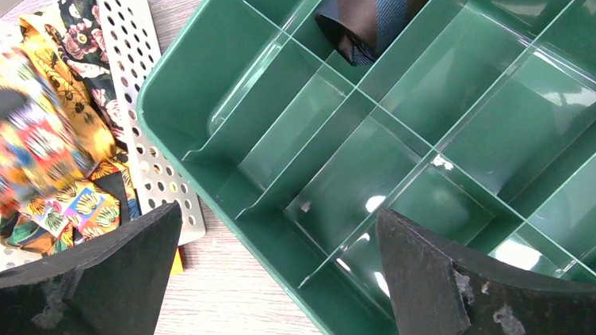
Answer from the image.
The Euclidean distance from the gripper fingertips to the green tray at pixel (174, 104) is 174 millimetres.
